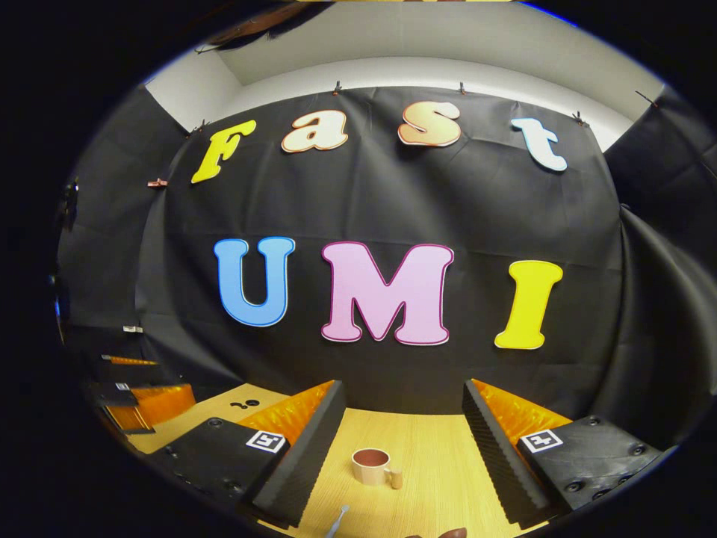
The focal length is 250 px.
Q1. I need the actual distance from the point at <577, 378> to the point at <386, 211>, not the on-screen one. [meters] Format: JSON
A1. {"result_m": 0.88}

Q2. I'm trying to tell which is farther from the camera, the point at <335, 178> or the point at <506, 281>. Format: JSON
A2. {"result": "point at <335, 178>"}

Q3. What depth would a depth sensor at the camera report for the point at <369, 429>? [meters] Format: JSON
A3. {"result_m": 0.56}

Q4. How far is the point at <577, 378> from where the picture was taken? [meters] Format: JSON
A4. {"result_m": 0.45}

Q5. Where along the depth axis is the point at <393, 332>, counting from the camera? [meters] Format: JSON
A5. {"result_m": 0.62}

Q6. From the camera, how far is the point at <386, 211>? [meters] Format: JSON
A6. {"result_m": 0.63}

Q7. How far does the camera sit from the point at <349, 293>? [meters] Format: JSON
A7. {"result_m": 0.64}

